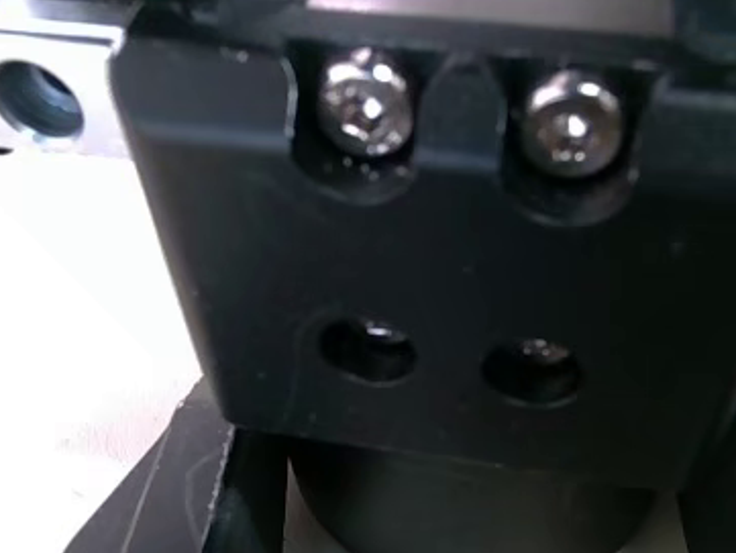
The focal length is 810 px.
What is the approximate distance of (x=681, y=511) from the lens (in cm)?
8.3

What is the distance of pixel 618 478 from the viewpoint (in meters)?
0.061

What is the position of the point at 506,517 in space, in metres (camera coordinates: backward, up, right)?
(-0.075, -0.023, 0.013)

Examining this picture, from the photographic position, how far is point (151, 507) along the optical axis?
6.3 centimetres

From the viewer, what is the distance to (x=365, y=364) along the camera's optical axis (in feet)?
0.196

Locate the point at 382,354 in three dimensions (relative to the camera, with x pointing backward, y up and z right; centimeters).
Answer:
(-6.0, -0.6, 0.1)

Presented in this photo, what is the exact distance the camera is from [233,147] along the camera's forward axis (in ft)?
0.165

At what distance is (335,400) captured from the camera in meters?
0.061

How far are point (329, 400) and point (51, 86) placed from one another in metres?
0.033

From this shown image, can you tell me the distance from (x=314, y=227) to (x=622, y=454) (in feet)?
0.094

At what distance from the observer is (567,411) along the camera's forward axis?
5.7 cm

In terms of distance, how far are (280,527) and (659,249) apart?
1.82 inches

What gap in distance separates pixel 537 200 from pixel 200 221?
0.071 feet

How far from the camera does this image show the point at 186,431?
71mm

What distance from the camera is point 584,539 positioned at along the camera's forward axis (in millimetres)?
81

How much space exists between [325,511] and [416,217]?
0.046m

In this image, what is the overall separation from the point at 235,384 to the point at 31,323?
0.212 ft

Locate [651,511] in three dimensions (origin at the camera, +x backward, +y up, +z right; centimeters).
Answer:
(-9.0, -2.7, 3.3)
